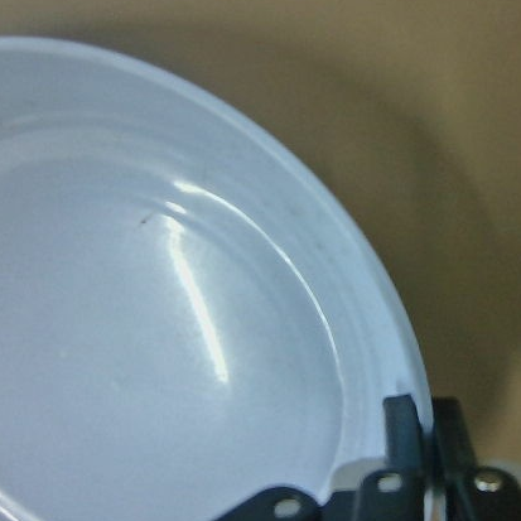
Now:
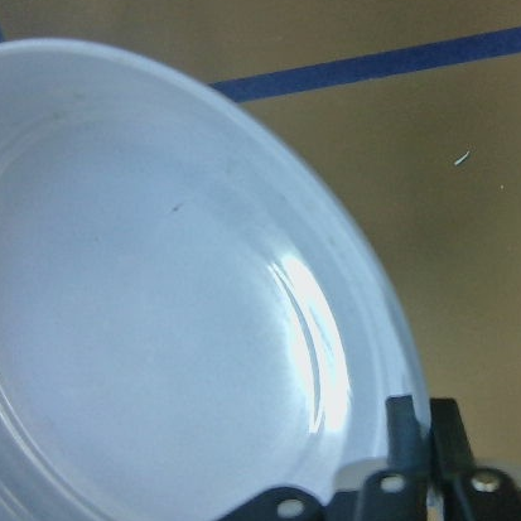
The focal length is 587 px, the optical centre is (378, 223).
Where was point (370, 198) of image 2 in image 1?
[418, 138]
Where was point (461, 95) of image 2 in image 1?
out of view
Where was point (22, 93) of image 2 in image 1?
out of view
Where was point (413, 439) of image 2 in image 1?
on the gripper
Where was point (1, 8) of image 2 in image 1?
out of view
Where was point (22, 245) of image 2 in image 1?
out of view
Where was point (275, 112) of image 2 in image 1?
out of view
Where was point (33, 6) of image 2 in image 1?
out of view
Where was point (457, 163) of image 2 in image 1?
out of view
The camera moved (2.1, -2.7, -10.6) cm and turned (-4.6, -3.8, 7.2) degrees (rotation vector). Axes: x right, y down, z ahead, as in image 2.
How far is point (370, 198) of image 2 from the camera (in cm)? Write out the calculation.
Same point in image 1: (418, 138)
Lens distortion: small
Corrected for the turn = (418, 138) rotated by (4.6, 3.8, -7.2) degrees = (444, 82)
Shift in y = 82 - 198 = -116 px
Pixels from centre = 82 - 223 = -141 px
Depth = (focal length · move down - pixels from centre · move ahead) / shift = (587 · (-2.7) - (-141) · (-10.6)) / (-116) = (-1584.9 - 1494.6) / (-116) = -3079.5 / (-116) = 26.5 cm
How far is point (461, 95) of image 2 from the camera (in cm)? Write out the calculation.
Same point in image 1: out of view, so can't triangulate
Depth ≈ 24.2 cm
